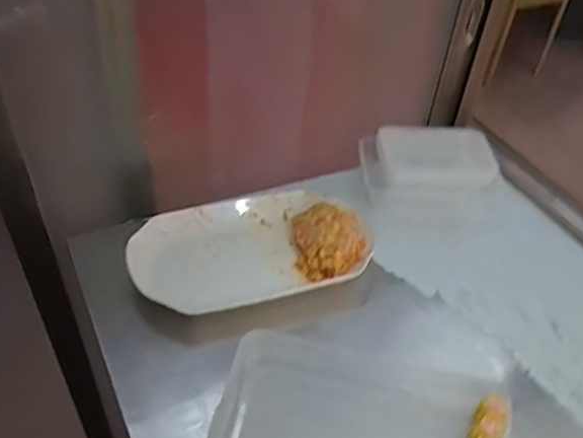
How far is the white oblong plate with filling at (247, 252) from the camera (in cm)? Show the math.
Edge pixels: (134, 285), (369, 238)
Real span ≈ 31.7 cm
Span in the image = sqrt((369 - 134)^2 + (285 - 238)^2) = 240 px
Focal length ≈ 590 px
Depth = focal length * real span / span in the image = 590 * 31.7 / 240 = 77.9 cm
